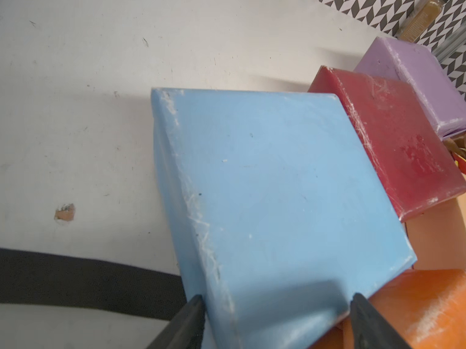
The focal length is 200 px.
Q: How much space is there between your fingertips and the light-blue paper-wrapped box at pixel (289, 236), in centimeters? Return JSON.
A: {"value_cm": 2.9}
